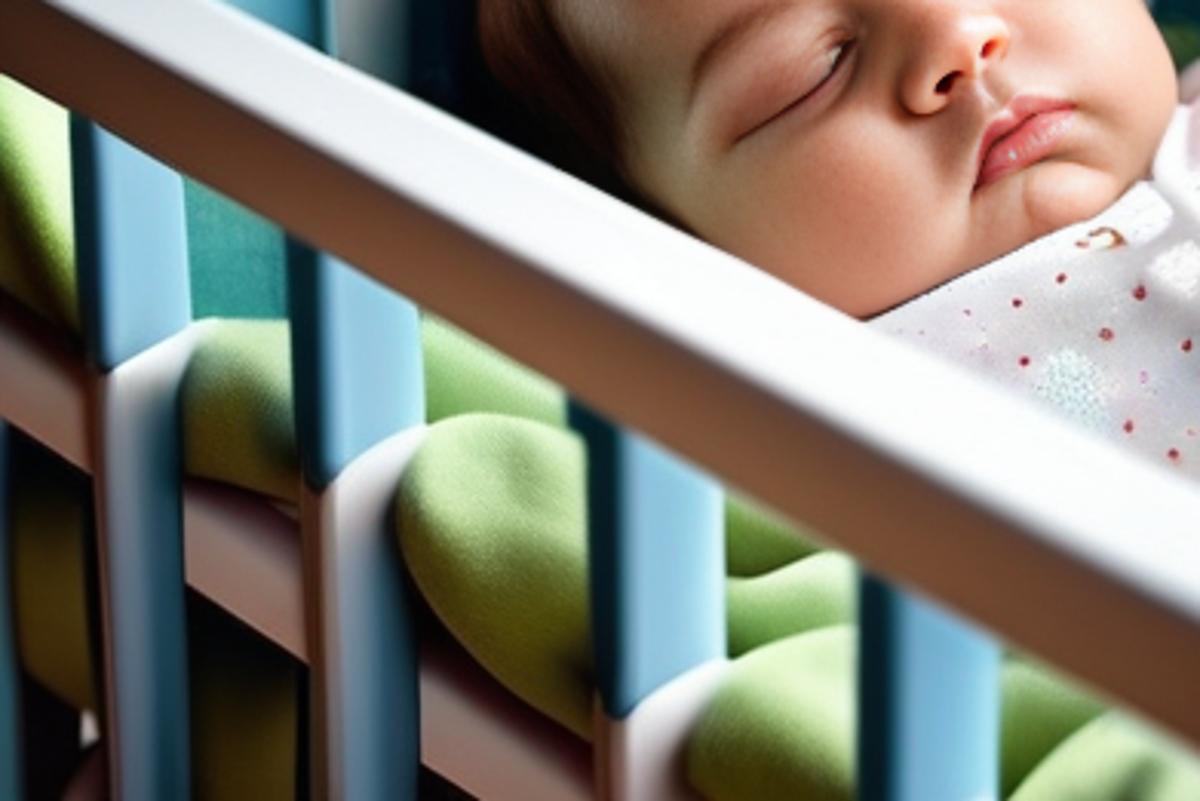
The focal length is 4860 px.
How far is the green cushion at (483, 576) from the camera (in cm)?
85.4
